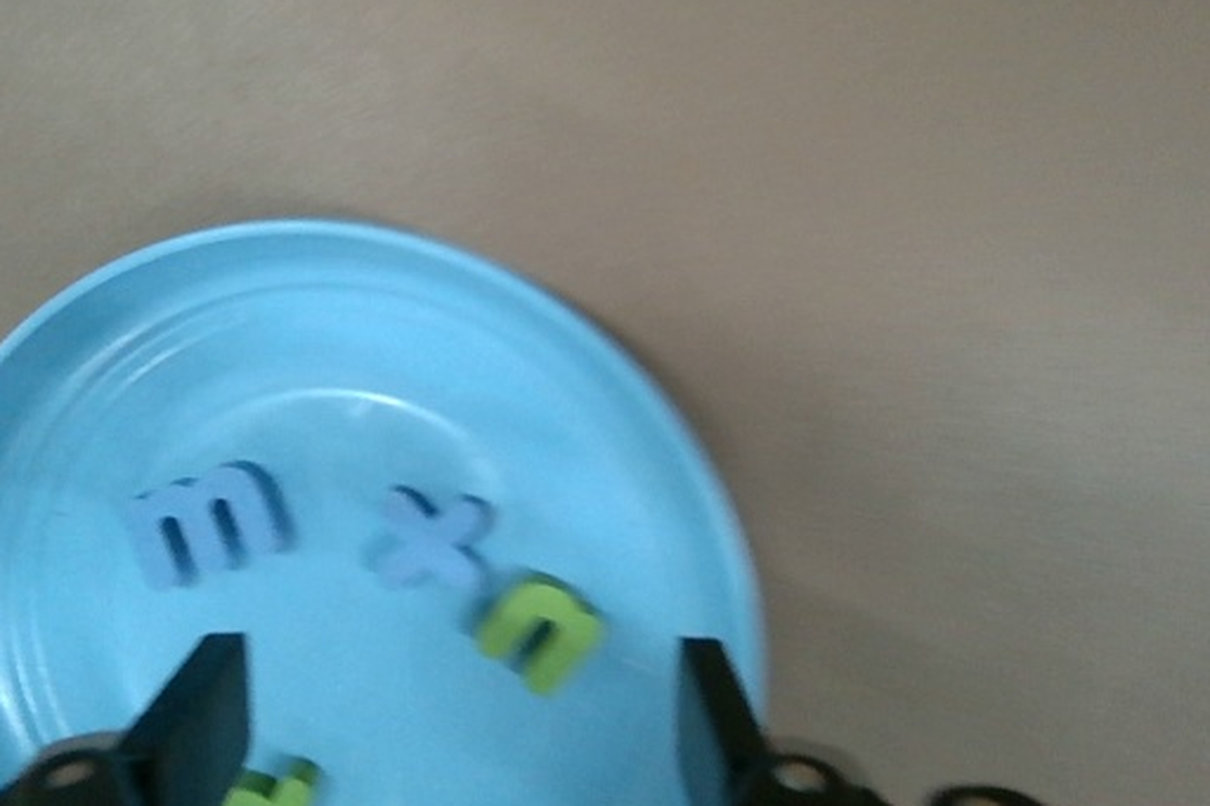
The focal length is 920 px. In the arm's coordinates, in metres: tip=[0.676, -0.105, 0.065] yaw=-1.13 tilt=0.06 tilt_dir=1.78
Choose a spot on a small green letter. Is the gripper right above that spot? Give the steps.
Small green letter: at (540, 620)
Where the gripper would land: (488, 597)
Gap right in the picture ≈ 0.013 m
Gap up in the picture ≈ -0.006 m
Picture right, in the arm's axes = (cos(yaw), sin(yaw)) = (cos(-1.13), sin(-1.13)) = (0.427, -0.904)
Picture up, in the arm's axes = (-sin(yaw), cos(yaw)) = (0.904, 0.427)
Move = gap right × picture right + gap up × picture up = 0.013 × (0.427, -0.904) + (-0.006) × (0.904, 0.427) = (0.000, -0.014) m
New position = tip + move = (0.676, -0.105) + (0.000, -0.014) = (0.676, -0.119) m
Distance to move = √(0.000² + (-0.014)²) = 0.014 m
Lined up (within 0.02 m)? 0.014 < 0.02, so yes
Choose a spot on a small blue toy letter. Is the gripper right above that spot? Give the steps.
Small blue toy letter: at (192, 525)
Where the gripper would land: (488, 597)
Gap right in the picture ≈ -0.070 m
Gap up in the picture ≈ 0.019 m
Picture right, in the arm's axes = (cos(yaw), sin(yaw)) = (cos(-1.13), sin(-1.13)) = (0.427, -0.904)
Picture up, in the arm's axes = (-sin(yaw), cos(yaw)) = (0.904, 0.427)
Move = gap right × picture right + gap up × picture up = -0.070 × (0.427, -0.904) + 0.019 × (0.904, 0.427) = (-0.013, 0.071) m
New position = tip + move = (0.676, -0.105) + (-0.013, 0.071) = (0.663, -0.034) m
Distance to move = √((-0.013)² + 0.071²) = 0.072 m
Lined up (within 0.02 m)? 0.072 ≥ 0.02, so no
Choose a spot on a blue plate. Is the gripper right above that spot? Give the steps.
Blue plate: at (386, 431)
Where the gripper would land: (488, 597)
Gap right in the picture ≈ -0.023 m
Gap up in the picture ≈ 0.040 m
Picture right, in the arm's axes = (cos(yaw), sin(yaw)) = (cos(-1.13), sin(-1.13)) = (0.427, -0.904)
Picture up, in the arm's axes = (-sin(yaw), cos(yaw)) = (0.904, 0.427)
Move = gap right × picture right + gap up × picture up = -0.023 × (0.427, -0.904) + 0.040 × (0.904, 0.427) = (0.026, 0.038) m
New position = tip + move = (0.676, -0.105) + (0.026, 0.038) = (0.702, -0.067) m
Distance to move = √(0.026² + 0.038²) = 0.046 m
Lined up (within 0.02 m)? 0.046 ≥ 0.02, so no
